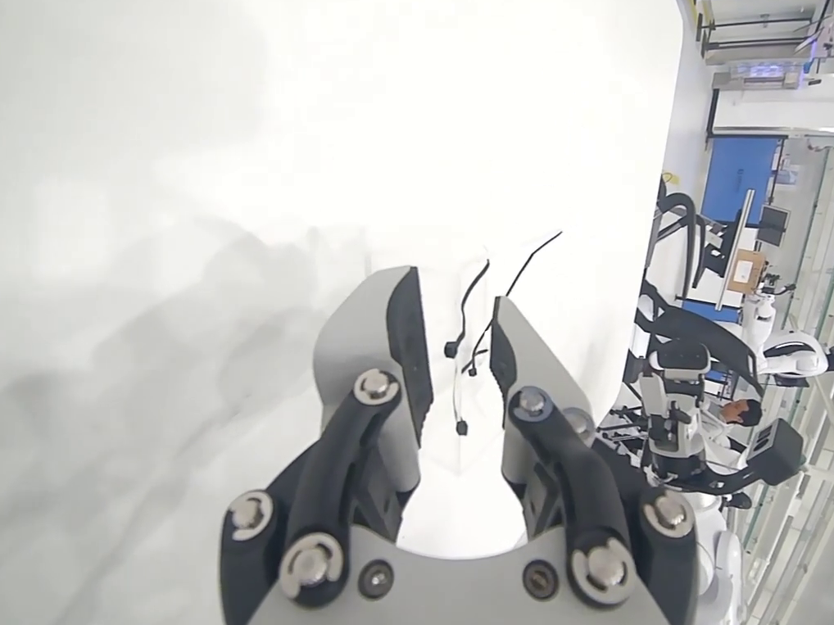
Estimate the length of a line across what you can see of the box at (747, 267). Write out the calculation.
Actual size ≈ 25.8 cm
Edge pixels: (739, 292), (753, 250)
Size in the image = √((753 − 739)² + (292 − 250)²) = 44 px
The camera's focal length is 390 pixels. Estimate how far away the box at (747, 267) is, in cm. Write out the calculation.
Depth = focal length × actual size ÷ size in the image = 390 × 25.8 ÷ 44 = 228.7 cm
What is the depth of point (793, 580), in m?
4.464
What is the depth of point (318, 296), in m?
0.138
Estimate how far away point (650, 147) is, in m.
0.498
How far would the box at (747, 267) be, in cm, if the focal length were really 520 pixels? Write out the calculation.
Depth = focal length × actual size ÷ size in the image = 520 × 25.8 ÷ 44 = 304.9 cm
